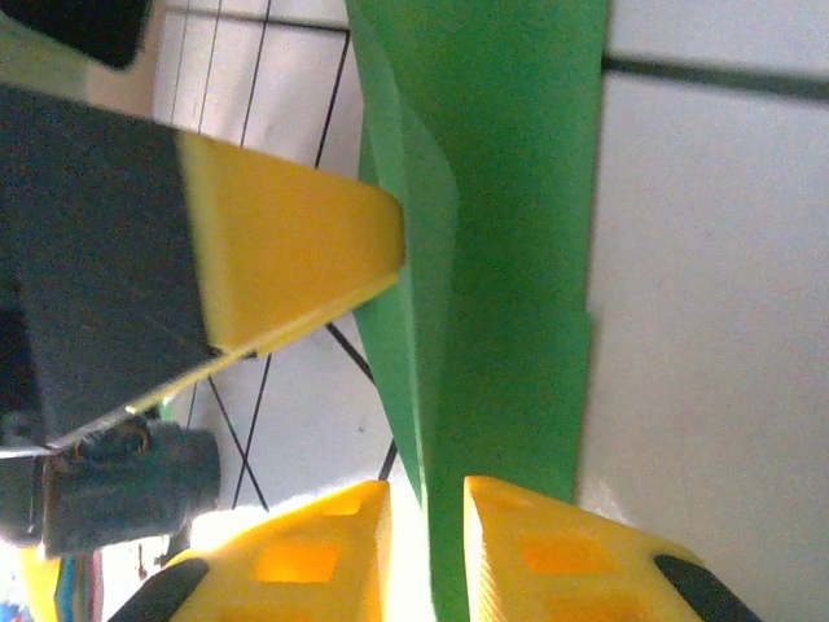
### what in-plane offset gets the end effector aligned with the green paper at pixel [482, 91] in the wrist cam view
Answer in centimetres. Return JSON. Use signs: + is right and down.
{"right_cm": 1.5, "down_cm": -6.6}

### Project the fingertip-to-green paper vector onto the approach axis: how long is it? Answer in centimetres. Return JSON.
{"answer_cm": 7.0}

